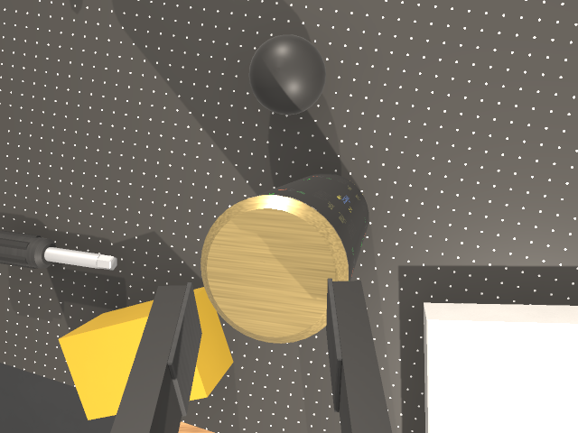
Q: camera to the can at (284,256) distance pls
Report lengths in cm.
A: The estimated depth of the can at (284,256) from the camera is 15.2 centimetres.
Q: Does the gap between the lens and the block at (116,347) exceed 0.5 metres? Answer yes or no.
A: No
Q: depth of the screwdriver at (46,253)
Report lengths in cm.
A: Measured from the camera, the screwdriver at (46,253) is 31.5 centimetres away.
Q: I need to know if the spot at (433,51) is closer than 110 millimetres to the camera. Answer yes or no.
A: No
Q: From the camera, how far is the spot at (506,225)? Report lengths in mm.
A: The estimated depth of the spot at (506,225) from the camera is 261 millimetres.
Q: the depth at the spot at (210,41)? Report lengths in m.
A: The spot at (210,41) appears at a camera distance of 0.283 metres.
